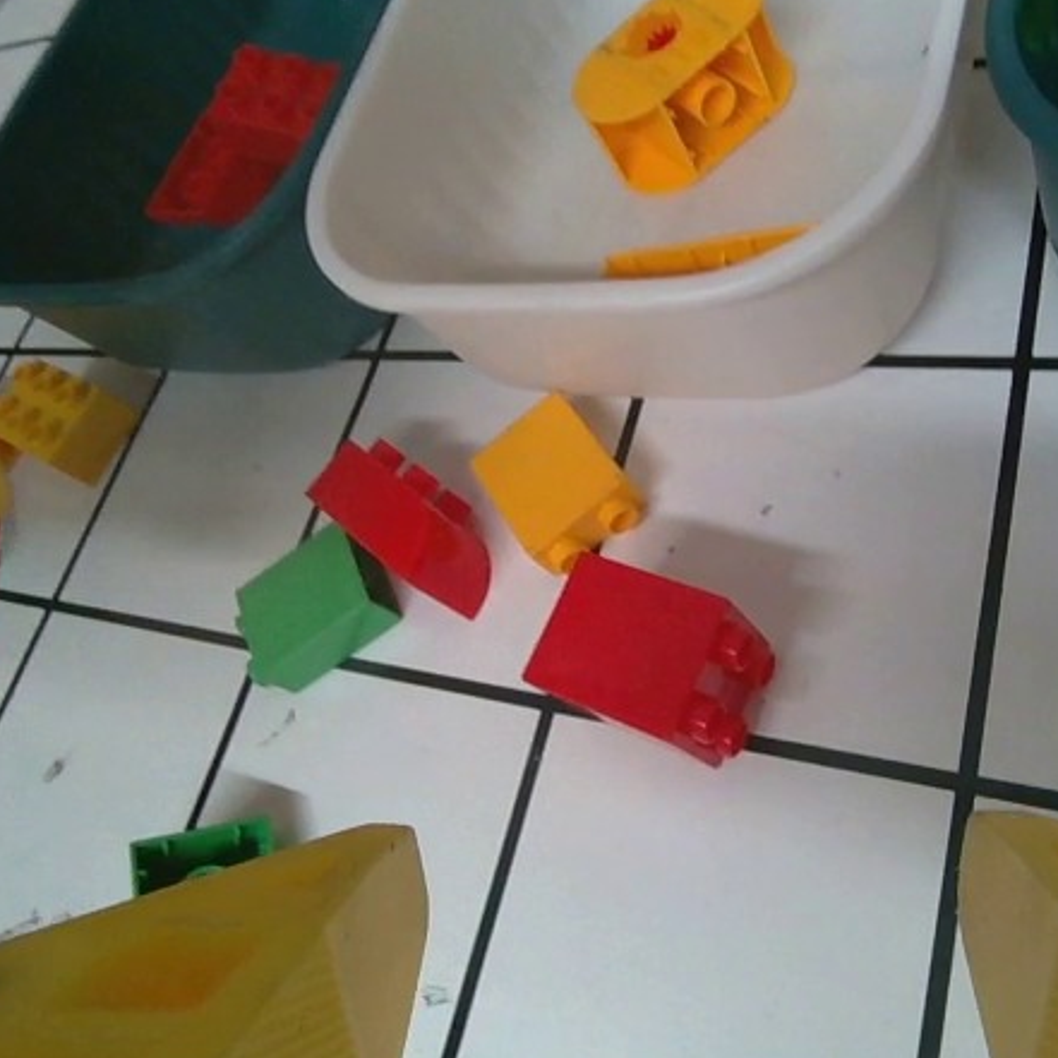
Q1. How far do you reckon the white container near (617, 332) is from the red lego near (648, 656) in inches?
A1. 2.8 inches

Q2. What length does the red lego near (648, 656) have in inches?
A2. 2.0 inches

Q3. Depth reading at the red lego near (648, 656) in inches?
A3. 7.7 inches

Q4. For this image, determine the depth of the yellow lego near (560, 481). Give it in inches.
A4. 9.6 inches

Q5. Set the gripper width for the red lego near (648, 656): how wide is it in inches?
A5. 1.2 inches

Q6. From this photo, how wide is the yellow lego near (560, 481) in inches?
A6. 1.2 inches

